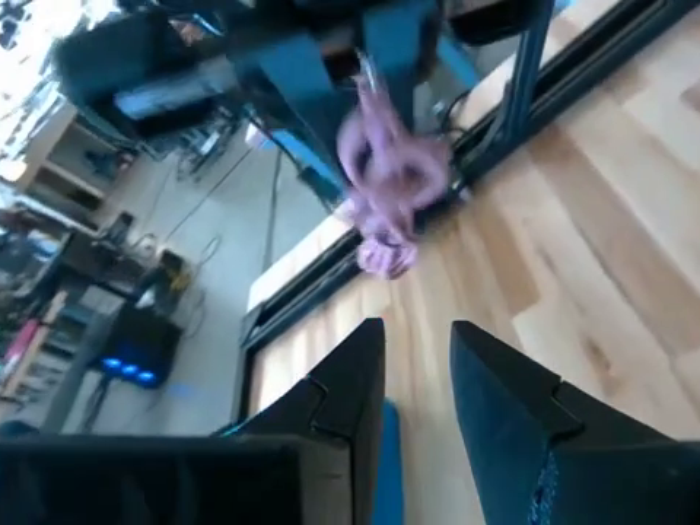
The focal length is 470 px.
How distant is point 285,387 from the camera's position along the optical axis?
0.656 m

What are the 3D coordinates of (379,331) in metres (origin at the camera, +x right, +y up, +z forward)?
(0.006, -0.014, 0.096)

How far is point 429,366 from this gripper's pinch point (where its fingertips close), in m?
0.378

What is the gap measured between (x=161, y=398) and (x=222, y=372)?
838 mm

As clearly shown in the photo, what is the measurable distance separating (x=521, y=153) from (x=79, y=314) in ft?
12.893

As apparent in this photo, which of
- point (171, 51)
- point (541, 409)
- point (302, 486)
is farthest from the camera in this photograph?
point (171, 51)

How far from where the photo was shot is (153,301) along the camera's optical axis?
405.9 cm

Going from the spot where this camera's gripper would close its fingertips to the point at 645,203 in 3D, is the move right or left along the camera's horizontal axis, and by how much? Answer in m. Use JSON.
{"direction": "right", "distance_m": 0.226}

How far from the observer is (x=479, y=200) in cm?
54.3

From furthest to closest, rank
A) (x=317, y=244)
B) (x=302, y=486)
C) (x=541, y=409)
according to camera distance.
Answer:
(x=317, y=244), (x=541, y=409), (x=302, y=486)

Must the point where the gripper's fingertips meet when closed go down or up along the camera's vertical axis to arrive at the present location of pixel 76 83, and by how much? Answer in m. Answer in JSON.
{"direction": "up", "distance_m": 0.079}

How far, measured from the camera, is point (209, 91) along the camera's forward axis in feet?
0.588

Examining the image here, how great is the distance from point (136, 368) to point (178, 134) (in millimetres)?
3596

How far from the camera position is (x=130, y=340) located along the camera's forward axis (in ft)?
11.473

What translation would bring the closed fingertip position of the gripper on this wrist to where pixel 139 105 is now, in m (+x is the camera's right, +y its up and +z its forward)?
(-0.095, 0.078, 0.070)

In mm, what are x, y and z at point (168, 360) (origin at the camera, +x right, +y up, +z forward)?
(-1340, -732, 3582)

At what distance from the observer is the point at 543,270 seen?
0.420 metres

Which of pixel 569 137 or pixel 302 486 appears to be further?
pixel 569 137

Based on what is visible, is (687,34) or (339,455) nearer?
(339,455)

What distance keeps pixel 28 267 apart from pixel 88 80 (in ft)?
15.698

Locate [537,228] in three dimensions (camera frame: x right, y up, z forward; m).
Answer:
(0.184, 0.034, 0.451)

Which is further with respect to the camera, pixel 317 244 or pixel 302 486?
pixel 317 244

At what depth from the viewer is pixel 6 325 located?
3.813 meters

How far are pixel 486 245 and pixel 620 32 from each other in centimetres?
27.5

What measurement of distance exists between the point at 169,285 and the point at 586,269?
4.326 metres

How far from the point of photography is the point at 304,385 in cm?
7.4

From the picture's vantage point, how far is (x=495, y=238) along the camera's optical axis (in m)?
0.490
